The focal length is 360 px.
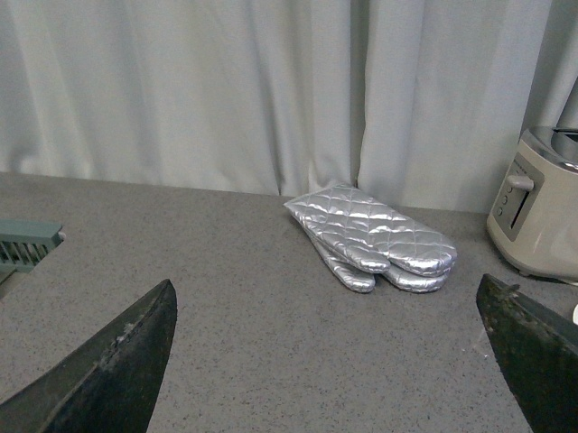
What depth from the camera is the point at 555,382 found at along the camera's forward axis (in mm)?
74

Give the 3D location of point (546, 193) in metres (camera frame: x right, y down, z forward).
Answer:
(0.341, -0.038, 0.471)

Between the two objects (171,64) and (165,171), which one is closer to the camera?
(171,64)

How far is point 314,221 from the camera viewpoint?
584 millimetres

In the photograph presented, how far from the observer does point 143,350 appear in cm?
7.9

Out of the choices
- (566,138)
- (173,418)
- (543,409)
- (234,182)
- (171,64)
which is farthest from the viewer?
(234,182)

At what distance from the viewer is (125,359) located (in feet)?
0.236

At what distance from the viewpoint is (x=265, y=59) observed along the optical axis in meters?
0.599

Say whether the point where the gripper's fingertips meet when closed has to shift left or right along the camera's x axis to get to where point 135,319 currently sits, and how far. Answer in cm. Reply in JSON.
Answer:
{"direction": "left", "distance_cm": 4.4}

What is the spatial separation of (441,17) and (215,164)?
453 mm

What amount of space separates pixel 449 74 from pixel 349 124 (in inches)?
6.80

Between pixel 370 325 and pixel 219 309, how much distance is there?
0.194 m

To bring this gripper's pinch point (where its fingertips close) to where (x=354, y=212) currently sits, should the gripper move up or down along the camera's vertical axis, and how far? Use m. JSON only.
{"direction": "up", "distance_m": 0.034}

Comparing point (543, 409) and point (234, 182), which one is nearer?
point (543, 409)

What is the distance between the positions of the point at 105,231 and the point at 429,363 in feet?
1.745

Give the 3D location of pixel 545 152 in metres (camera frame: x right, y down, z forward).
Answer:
(0.341, -0.092, 0.473)

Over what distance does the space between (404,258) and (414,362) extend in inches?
5.70

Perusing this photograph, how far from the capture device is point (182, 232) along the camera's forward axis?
613mm

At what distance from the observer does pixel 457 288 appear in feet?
1.685

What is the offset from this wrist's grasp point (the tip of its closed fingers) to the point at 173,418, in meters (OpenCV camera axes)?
(-0.122, 0.174, 0.247)

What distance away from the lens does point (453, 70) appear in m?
0.560

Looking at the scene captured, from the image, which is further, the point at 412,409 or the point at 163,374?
the point at 412,409

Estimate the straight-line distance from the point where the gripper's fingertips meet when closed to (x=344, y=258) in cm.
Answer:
41.4

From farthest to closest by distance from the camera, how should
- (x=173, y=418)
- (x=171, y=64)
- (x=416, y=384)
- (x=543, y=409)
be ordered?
1. (x=171, y=64)
2. (x=416, y=384)
3. (x=173, y=418)
4. (x=543, y=409)

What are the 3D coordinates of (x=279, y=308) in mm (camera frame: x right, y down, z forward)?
(-12, 114, 473)

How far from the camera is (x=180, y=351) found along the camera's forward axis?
0.414 meters

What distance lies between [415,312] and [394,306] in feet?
0.093
